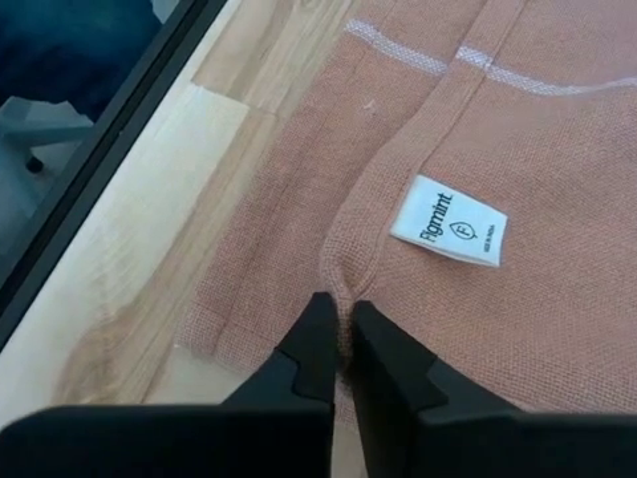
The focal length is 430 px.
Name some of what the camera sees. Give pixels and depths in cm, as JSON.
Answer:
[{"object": "white label", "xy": [449, 222], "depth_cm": 14.0}, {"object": "towel", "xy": [340, 282], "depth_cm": 12.5}]

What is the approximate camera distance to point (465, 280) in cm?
13.8

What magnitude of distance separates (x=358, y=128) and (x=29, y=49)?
1.803 ft

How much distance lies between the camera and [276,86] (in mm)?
179

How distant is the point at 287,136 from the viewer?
164mm

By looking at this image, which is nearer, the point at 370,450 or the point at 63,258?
the point at 370,450

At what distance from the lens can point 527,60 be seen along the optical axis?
0.171 metres

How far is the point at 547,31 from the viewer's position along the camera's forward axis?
0.175m

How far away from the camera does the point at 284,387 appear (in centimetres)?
6.2

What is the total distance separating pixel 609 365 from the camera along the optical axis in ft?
0.422

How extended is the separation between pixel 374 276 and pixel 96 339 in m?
0.100

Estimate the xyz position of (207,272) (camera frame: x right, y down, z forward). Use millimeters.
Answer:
(-38, 12, 147)

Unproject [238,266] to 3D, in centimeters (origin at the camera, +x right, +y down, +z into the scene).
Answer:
(-2.8, 0.9, 14.7)

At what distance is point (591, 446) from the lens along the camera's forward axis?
3.6 centimetres

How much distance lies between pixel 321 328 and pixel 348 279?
0.147 feet

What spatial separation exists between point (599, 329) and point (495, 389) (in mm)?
39

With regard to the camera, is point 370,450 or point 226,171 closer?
point 370,450
